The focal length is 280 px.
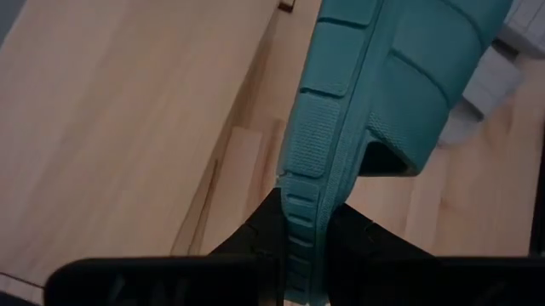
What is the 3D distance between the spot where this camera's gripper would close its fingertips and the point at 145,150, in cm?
17.1

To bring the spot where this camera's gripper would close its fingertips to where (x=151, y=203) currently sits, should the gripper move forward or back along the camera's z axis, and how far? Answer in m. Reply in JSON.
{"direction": "forward", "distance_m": 0.117}

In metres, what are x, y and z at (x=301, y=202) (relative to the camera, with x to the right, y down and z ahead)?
(0.008, 0.014, 0.080)

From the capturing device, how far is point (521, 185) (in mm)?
420

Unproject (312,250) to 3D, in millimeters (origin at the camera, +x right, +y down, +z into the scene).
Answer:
(11, 28, 81)

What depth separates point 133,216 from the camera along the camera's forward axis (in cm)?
22.4

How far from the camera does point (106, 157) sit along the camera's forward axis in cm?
22.7

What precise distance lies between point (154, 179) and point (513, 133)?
51.6cm

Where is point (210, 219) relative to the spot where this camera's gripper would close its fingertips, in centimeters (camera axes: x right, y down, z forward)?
(-9.6, 6.7, 26.2)

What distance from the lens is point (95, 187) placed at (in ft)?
0.735

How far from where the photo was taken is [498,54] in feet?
1.234

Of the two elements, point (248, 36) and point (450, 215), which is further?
point (450, 215)

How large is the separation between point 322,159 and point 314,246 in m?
0.026

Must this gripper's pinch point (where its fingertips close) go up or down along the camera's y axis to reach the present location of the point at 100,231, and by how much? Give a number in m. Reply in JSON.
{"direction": "down", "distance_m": 0.042}

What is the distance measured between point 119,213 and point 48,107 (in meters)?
0.107

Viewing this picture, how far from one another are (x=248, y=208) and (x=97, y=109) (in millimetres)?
217

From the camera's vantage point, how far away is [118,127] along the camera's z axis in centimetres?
23.0

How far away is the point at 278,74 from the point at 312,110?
335mm

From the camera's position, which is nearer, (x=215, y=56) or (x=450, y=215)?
(x=215, y=56)

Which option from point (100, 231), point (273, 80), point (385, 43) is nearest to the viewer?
point (385, 43)

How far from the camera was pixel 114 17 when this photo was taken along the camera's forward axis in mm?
238

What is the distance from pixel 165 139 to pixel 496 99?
1.385 ft

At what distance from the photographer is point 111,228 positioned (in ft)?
0.728

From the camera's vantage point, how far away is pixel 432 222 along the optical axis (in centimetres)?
40.1

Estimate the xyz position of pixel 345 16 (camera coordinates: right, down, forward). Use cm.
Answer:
(2.2, -4.2, 8.3)

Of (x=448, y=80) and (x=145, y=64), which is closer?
(x=448, y=80)

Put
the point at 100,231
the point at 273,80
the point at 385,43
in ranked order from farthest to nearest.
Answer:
1. the point at 273,80
2. the point at 100,231
3. the point at 385,43
